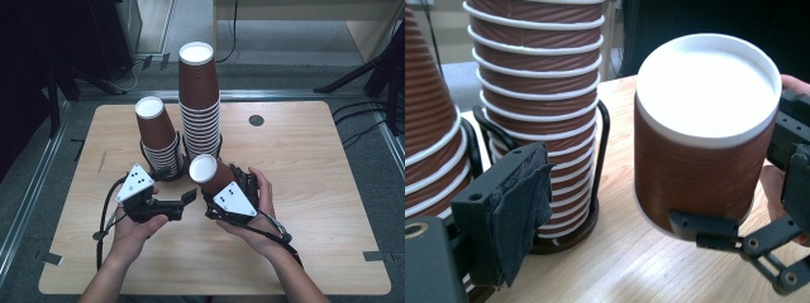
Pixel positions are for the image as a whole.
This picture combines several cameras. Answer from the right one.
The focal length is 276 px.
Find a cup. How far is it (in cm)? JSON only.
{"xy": [703, 138], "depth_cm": 11.4}
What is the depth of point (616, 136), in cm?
44.0
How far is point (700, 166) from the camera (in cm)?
12.7
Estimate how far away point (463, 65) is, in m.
1.45
